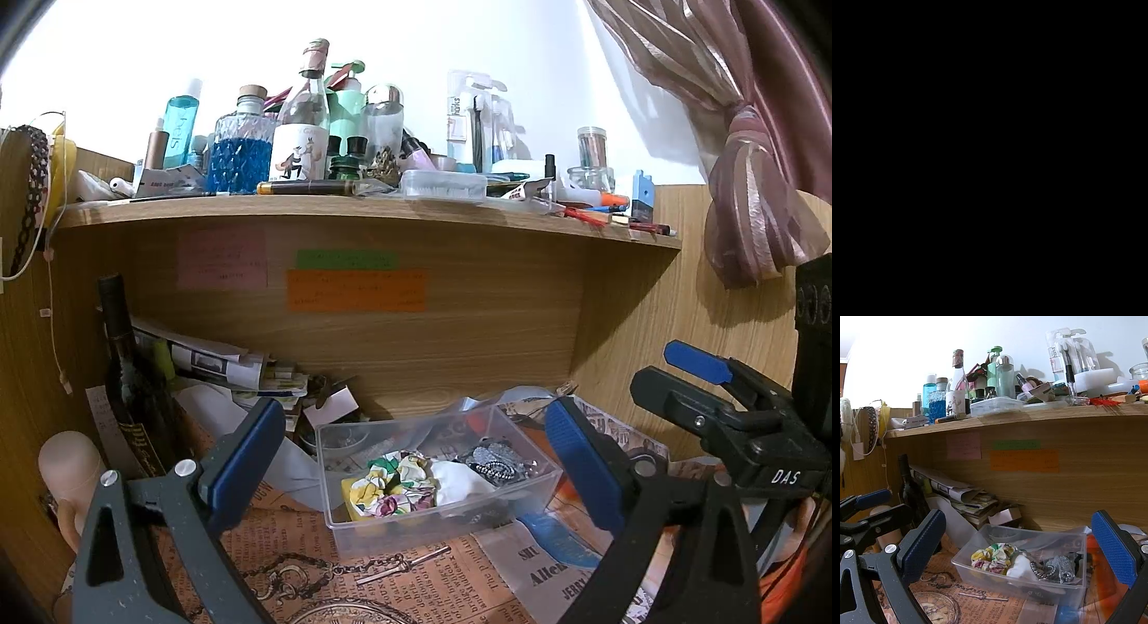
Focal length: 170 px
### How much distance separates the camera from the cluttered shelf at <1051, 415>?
214 millimetres.

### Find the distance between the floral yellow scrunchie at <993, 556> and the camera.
311 millimetres.

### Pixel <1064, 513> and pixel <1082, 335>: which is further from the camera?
Pixel <1064, 513>.

